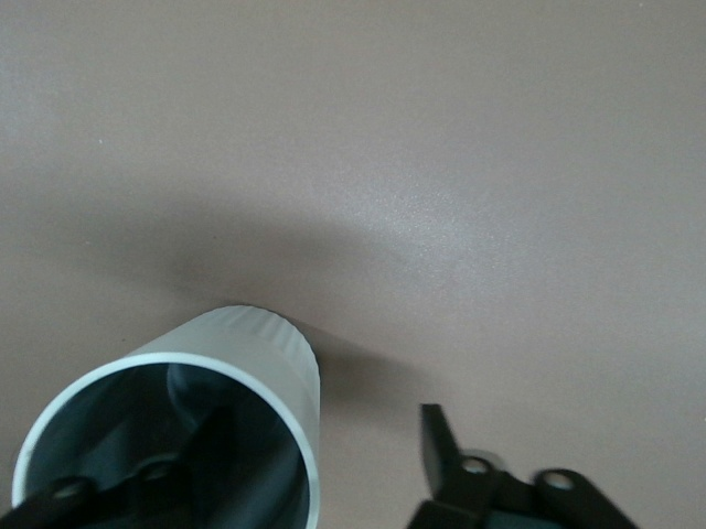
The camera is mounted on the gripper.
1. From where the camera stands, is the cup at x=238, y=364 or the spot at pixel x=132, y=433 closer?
the cup at x=238, y=364
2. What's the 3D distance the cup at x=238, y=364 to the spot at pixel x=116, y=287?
104 mm
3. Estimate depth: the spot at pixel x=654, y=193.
200 mm
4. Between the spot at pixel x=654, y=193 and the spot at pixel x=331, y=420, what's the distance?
186 mm
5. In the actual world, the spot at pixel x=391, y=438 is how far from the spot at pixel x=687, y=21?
237 mm
